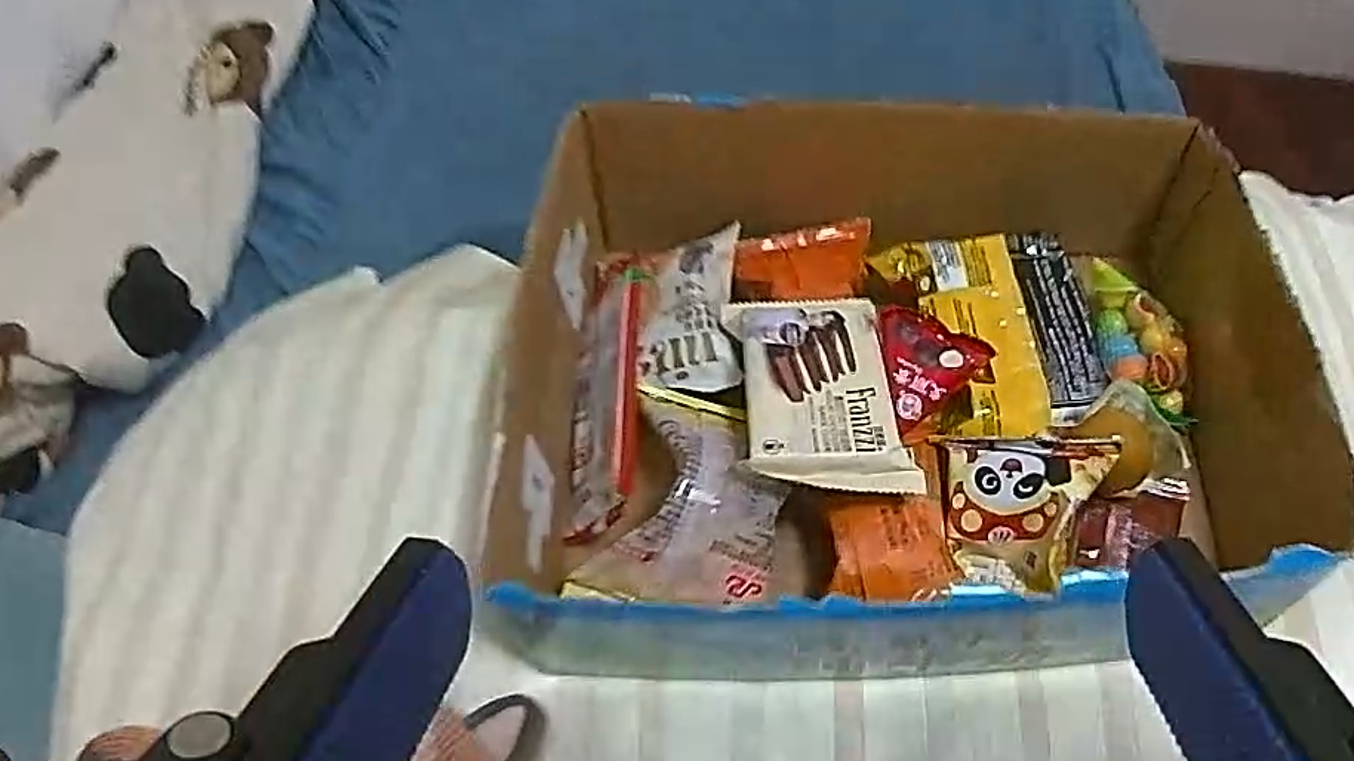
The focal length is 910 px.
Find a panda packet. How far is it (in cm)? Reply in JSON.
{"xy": [1009, 493], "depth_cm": 38.0}
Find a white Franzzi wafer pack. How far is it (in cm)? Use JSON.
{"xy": [824, 397], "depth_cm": 39.2}
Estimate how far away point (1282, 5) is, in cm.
196.7
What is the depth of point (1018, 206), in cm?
49.7
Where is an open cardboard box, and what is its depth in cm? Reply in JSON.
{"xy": [1276, 323], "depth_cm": 38.9}
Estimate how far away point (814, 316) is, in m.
0.433
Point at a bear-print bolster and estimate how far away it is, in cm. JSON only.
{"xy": [120, 175], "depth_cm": 85.3}
